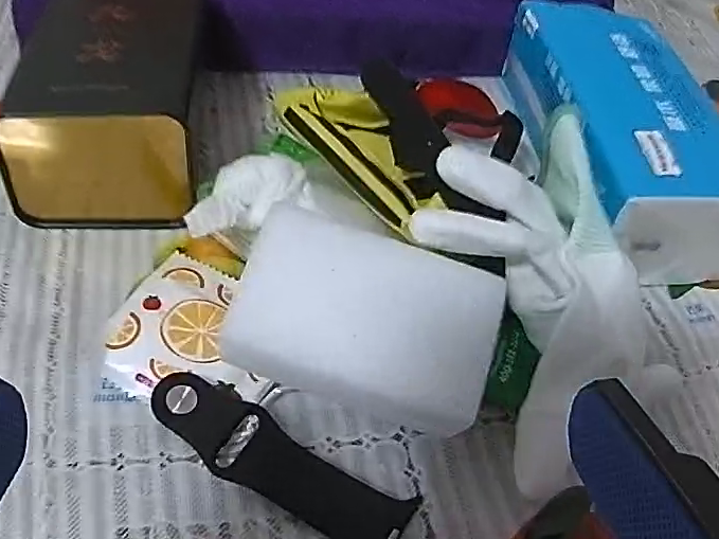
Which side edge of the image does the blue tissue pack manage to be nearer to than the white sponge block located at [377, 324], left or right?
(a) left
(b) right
b
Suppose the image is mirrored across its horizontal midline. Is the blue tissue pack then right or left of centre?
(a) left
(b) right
b
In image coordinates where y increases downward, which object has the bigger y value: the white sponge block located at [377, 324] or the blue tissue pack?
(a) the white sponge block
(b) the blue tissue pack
a
